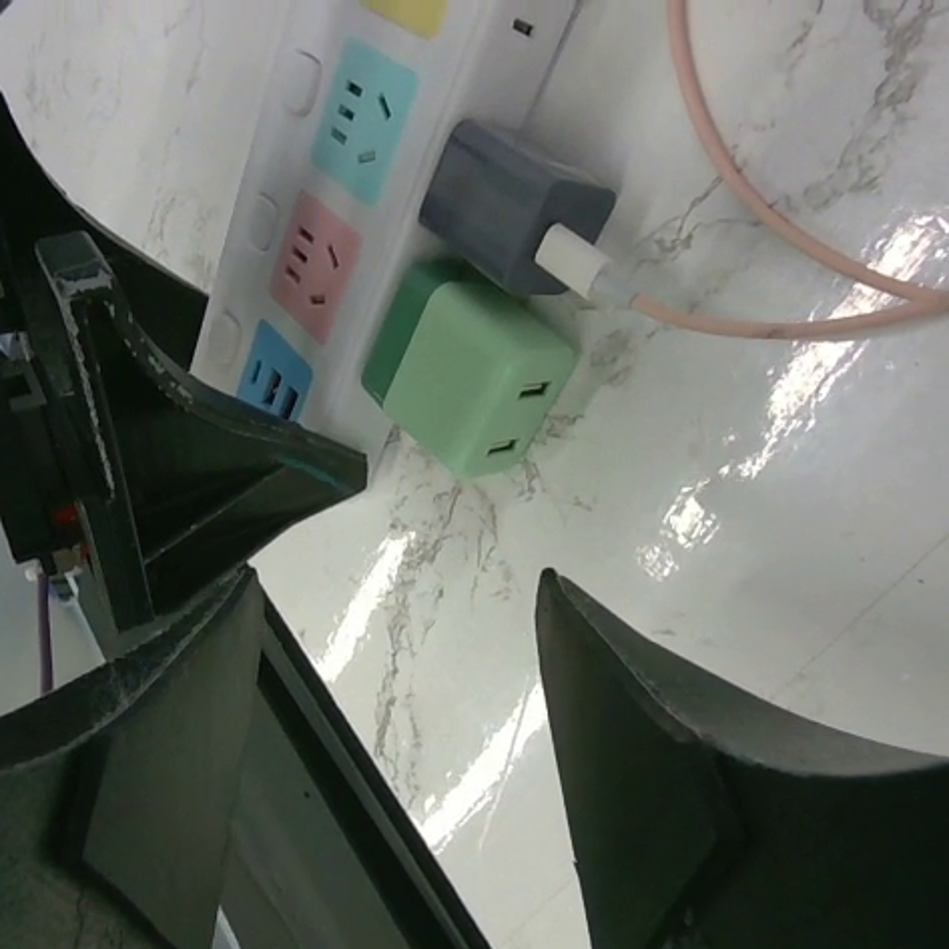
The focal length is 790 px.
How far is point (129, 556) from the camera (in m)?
0.18
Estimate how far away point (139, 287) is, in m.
0.25
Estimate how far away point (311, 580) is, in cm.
29.7
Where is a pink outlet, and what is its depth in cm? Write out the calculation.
Location: (320, 245)
Edge pixels: (295, 320), (334, 212)
Span in pixels = sqrt((334 - 295)^2 + (320 - 212)^2) = 115 px
Real span: about 3.4 cm
Distance from the camera = focal length * real span / span in pixels = 790 * 3.4 / 115 = 23.4 cm
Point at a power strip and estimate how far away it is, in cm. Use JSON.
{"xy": [378, 79], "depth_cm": 19.9}
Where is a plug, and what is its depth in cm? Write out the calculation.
Location: (498, 195)
Edge pixels: (478, 270), (542, 154)
Span in pixels = sqrt((542 - 478)^2 + (270 - 154)^2) = 132 px
Real span: about 2.9 cm
Distance from the camera = focal length * real span / span in pixels = 790 * 2.9 / 132 = 17.4 cm
